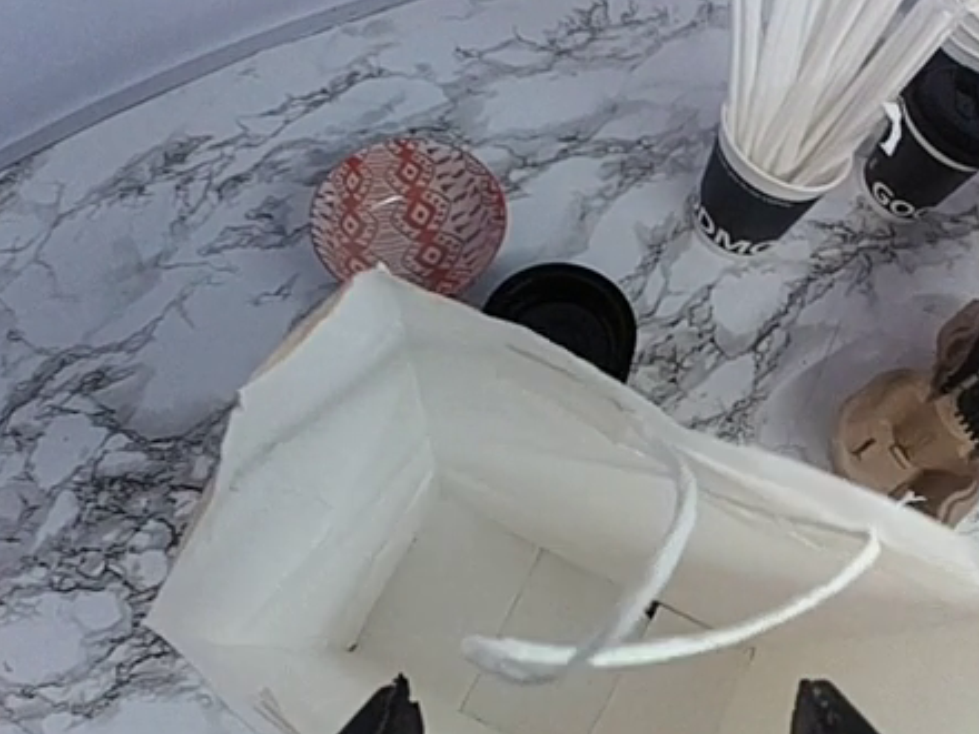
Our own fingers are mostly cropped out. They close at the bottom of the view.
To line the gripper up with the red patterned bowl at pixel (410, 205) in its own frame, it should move 126 mm to the left and 36 mm down.
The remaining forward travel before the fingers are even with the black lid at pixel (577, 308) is 358 mm.
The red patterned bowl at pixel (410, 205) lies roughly 429 mm from the fingertips.
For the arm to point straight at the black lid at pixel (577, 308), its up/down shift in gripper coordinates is 89 mm down.
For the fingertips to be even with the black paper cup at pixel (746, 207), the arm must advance 391 mm.
